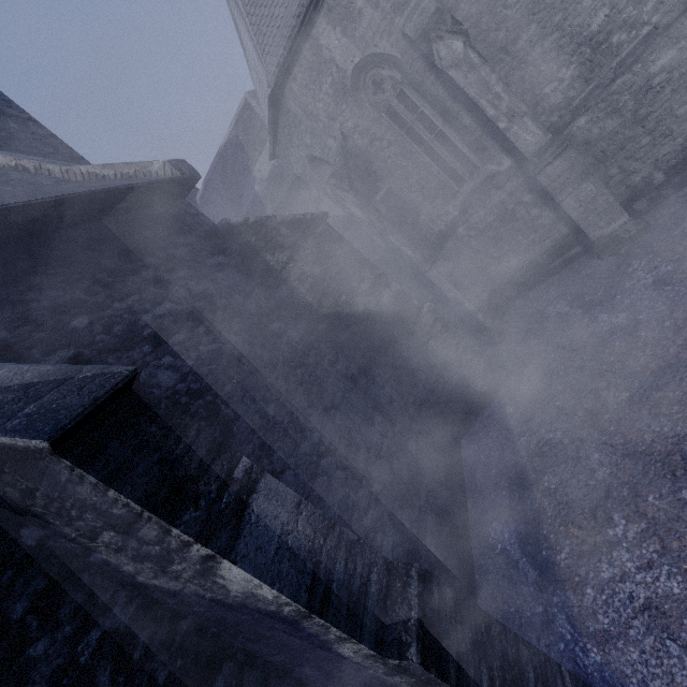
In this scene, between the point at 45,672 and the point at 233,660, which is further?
the point at 233,660

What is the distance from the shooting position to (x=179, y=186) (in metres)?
5.52

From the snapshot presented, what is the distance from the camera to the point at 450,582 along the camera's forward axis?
4.42 meters

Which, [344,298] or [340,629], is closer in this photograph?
[340,629]

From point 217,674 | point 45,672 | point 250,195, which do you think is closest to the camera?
point 45,672

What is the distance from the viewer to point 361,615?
229 centimetres

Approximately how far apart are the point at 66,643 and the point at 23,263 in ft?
11.1

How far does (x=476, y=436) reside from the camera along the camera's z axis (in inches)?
260

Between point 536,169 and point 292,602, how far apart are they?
7.46 m

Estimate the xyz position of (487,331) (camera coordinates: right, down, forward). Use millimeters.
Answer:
(3717, -318, 8844)

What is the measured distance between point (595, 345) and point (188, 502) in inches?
250

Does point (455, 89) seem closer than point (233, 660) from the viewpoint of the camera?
No

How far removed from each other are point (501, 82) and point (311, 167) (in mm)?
5425

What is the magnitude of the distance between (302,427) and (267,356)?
114 centimetres

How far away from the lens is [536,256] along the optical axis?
8.35 m

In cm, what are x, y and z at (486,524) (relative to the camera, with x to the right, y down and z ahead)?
(215, 272, 516)

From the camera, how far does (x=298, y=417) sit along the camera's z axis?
15.0ft

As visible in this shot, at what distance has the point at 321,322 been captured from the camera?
6.21 metres

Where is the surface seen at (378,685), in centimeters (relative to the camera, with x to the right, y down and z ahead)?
(25, 246, 247)

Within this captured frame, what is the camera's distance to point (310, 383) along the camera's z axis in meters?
5.13

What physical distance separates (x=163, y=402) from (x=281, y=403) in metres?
2.24

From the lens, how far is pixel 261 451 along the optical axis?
12.7 feet

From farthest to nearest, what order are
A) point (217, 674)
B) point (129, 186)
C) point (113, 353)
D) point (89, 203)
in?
point (129, 186), point (89, 203), point (113, 353), point (217, 674)
